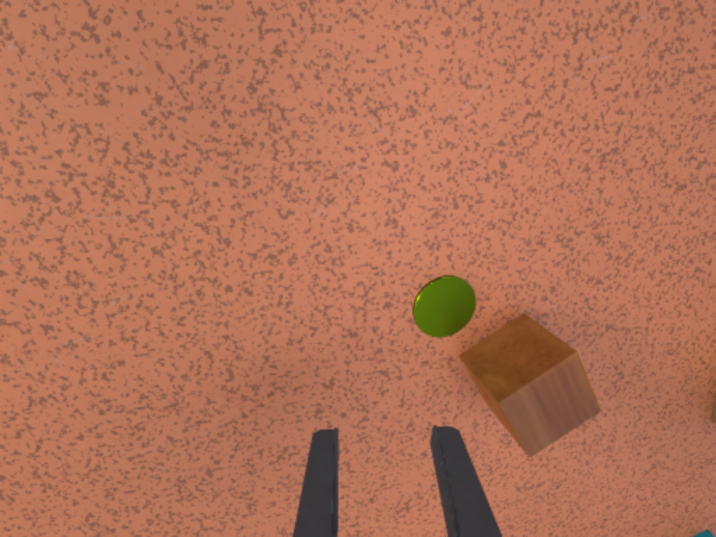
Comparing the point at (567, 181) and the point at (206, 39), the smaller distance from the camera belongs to the point at (206, 39).
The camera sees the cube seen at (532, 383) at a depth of 5.5 inches.
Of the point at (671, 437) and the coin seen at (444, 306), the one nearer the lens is the coin seen at (444, 306).
